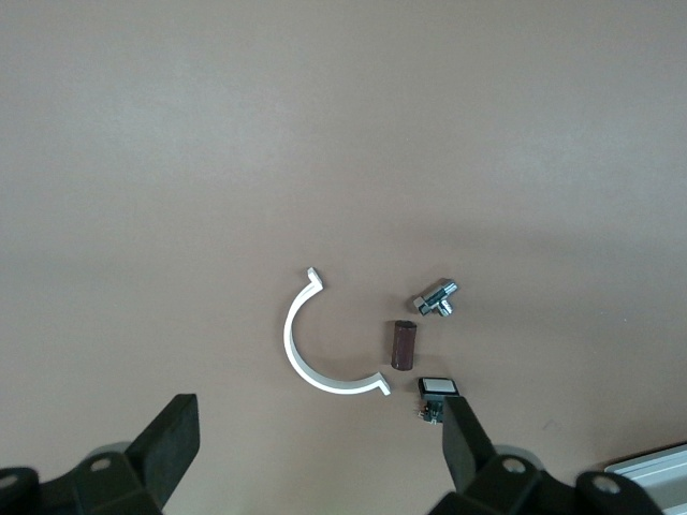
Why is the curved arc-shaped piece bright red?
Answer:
The curved piece isn't red; it is white.
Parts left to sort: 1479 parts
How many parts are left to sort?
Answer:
There are 1479 parts left to sort.
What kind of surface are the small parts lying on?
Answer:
They are lying on a smooth, flat, greyish-beige surface.
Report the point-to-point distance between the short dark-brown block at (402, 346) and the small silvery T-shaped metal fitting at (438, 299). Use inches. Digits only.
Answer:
3.0
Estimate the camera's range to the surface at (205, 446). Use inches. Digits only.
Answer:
23.4
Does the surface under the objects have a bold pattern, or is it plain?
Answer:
The surface is plain, with no bold pattern on it.
